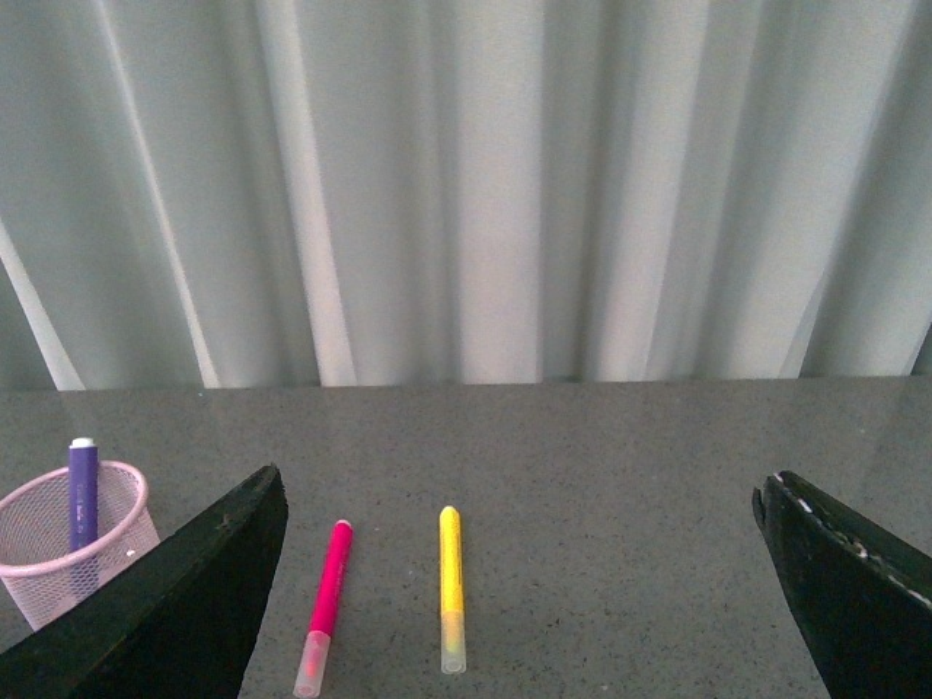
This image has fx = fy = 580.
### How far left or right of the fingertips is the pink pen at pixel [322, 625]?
Left 10.2 centimeters.

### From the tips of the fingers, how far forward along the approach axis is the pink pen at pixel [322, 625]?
16.0 centimeters.

